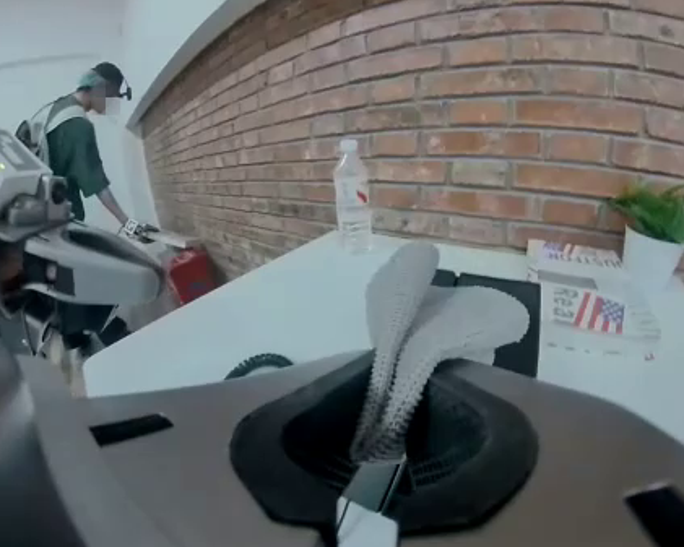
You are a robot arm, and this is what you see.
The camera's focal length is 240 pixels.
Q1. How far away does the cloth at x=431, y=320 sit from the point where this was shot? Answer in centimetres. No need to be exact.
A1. ~10 cm

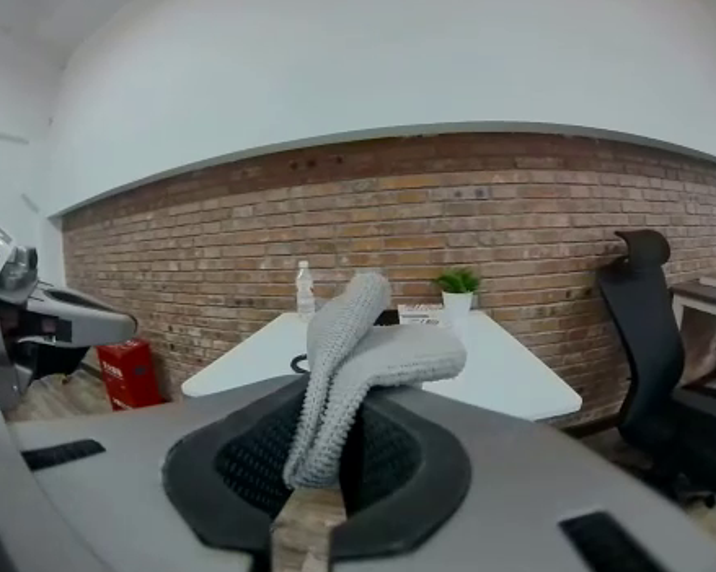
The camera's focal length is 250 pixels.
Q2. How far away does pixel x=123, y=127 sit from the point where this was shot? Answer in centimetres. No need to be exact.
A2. ~80 cm

